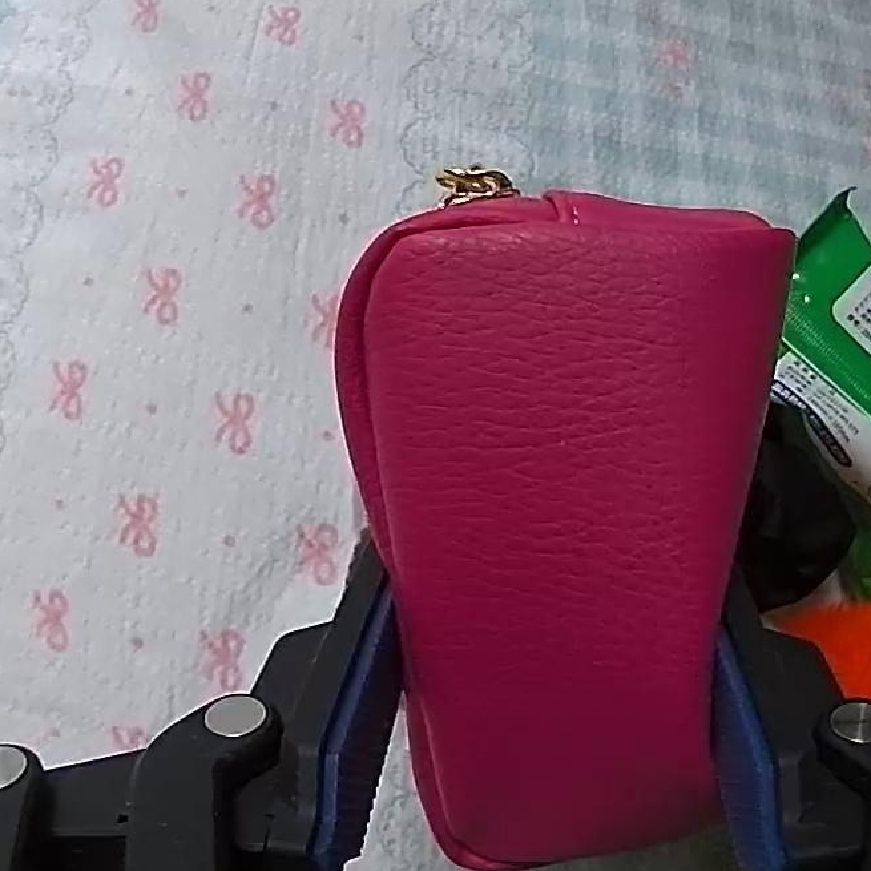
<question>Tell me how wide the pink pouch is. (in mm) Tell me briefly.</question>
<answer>Around 47 mm across.</answer>
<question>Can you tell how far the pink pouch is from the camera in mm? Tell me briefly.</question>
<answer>Around 98 mm.</answer>
